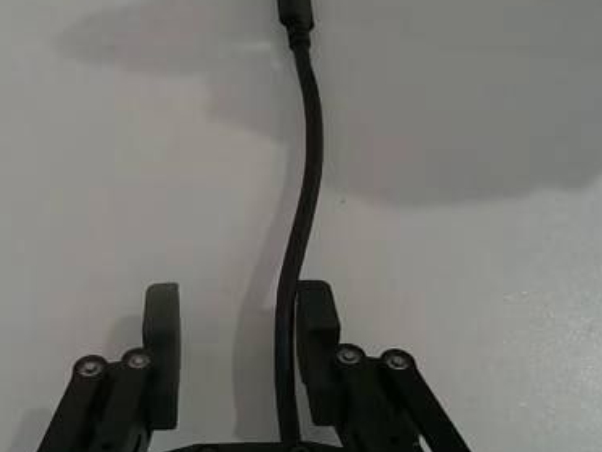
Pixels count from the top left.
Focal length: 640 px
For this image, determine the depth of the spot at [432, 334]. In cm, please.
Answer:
17.7
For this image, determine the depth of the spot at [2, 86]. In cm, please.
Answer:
20.1
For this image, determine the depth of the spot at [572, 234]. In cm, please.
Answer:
19.4
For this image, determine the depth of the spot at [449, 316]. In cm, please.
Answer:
18.0
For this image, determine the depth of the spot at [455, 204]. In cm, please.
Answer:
19.4
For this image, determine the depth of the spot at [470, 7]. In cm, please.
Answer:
22.6
